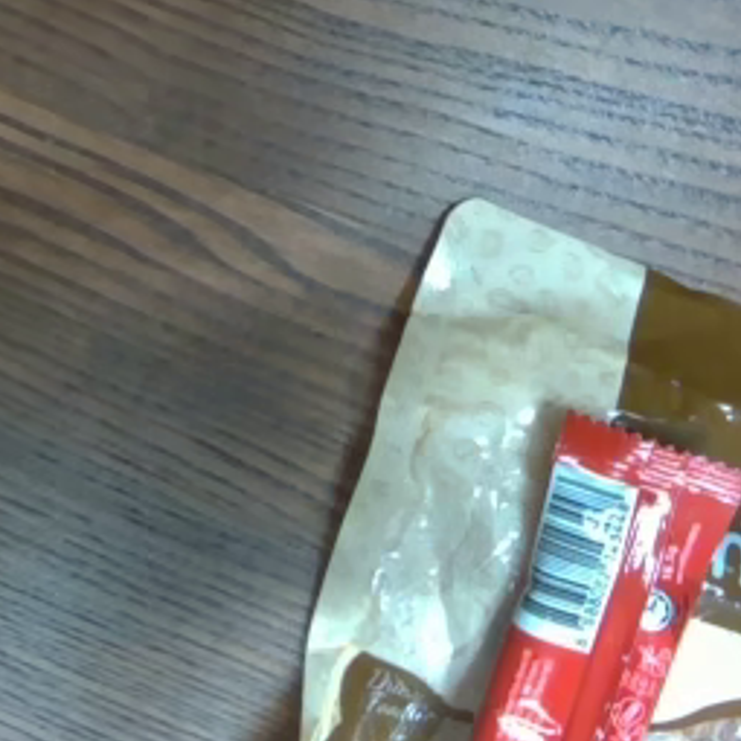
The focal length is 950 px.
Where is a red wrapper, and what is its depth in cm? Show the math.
Location: (643, 498)
Edges: (527, 587), (678, 638)
Size in the image = √((678 − 527)² + (638 − 587)²) = 159 px
Physical size ≈ 2.9 cm
Depth = focal length × physical size ÷ size in the image = 950 × 2.9 ÷ 159 = 17.3 cm
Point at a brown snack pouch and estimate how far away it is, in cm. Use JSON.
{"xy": [553, 332], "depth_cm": 19.3}
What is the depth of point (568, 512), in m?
0.174
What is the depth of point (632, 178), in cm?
19.7
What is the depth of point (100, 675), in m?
0.216
